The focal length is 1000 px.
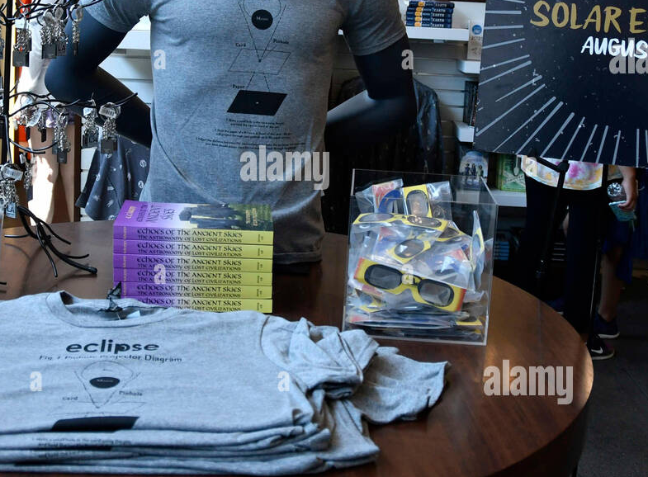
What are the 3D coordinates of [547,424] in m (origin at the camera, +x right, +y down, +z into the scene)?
(0.27, 0.23, 1.23)

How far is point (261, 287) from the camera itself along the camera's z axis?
148 centimetres

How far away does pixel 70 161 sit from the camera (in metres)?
4.87

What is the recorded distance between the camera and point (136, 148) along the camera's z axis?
4053 millimetres

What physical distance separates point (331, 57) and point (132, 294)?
668 millimetres

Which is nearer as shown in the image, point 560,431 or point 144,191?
point 560,431

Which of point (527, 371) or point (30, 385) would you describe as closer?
point (30, 385)

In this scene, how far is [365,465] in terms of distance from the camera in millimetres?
1093

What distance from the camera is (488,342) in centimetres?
150

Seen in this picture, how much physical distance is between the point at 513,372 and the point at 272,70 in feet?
2.43

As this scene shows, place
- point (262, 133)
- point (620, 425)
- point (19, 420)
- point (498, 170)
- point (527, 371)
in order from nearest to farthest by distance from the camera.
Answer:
point (19, 420), point (527, 371), point (262, 133), point (620, 425), point (498, 170)

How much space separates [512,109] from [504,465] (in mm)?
1197

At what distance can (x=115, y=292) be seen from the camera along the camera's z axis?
1364 millimetres

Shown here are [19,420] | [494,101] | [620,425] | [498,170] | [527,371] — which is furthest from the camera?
[498,170]

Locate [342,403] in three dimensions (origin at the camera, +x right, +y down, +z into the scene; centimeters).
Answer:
(2, 19, 117)

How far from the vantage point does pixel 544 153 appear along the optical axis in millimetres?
2166

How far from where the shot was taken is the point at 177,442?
1031 millimetres

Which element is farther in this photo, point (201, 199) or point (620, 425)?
point (620, 425)

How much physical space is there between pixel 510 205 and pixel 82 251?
12.4ft

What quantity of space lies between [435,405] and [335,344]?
0.48 feet

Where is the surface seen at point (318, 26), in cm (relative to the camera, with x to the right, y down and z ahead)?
(-1, -39, 183)

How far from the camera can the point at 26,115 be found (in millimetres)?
1628

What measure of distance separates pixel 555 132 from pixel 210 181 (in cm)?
79
